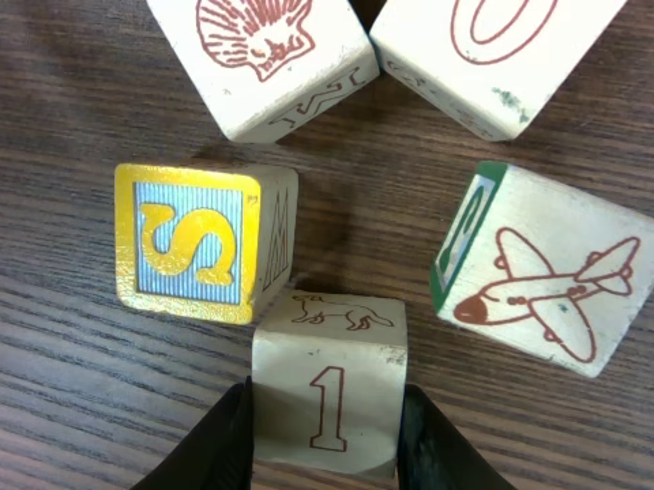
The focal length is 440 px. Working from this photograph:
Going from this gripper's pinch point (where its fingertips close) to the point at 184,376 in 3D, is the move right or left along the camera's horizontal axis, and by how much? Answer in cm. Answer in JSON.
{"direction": "left", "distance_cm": 4.1}

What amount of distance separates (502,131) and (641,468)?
0.10 metres

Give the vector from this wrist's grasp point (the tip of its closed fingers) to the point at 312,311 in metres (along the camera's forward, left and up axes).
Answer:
(0.005, 0.003, 0.020)

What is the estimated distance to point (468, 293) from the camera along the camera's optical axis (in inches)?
3.04

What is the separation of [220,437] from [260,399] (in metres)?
0.02

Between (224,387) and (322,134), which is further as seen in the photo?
(224,387)

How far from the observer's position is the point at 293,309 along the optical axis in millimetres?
100

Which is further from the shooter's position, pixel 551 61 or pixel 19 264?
pixel 19 264

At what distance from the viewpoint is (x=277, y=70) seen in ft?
0.25

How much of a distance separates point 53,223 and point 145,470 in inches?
3.18

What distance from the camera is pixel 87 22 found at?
110 millimetres

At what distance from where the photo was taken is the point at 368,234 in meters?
0.11

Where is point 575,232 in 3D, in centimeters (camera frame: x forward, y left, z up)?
(7.2, -4.1, 0.2)

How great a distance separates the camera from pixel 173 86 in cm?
11.0

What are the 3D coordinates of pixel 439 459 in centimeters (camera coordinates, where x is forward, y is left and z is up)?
(6.3, -1.6, -3.1)

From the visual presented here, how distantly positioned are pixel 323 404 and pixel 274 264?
30 mm

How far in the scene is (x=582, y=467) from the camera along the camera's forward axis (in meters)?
0.11

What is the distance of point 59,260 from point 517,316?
12.1cm

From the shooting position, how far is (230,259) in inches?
3.30

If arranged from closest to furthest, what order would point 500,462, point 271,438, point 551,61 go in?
point 551,61
point 271,438
point 500,462

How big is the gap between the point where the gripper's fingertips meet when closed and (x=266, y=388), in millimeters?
15

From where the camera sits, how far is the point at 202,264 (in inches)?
3.35

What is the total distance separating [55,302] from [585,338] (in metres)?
0.14

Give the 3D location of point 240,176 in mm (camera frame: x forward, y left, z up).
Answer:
(80, 16, 12)

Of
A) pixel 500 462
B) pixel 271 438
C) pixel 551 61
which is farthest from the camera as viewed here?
pixel 500 462

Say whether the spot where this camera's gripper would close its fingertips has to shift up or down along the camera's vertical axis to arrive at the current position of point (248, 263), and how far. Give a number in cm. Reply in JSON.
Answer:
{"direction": "up", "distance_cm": 3.1}
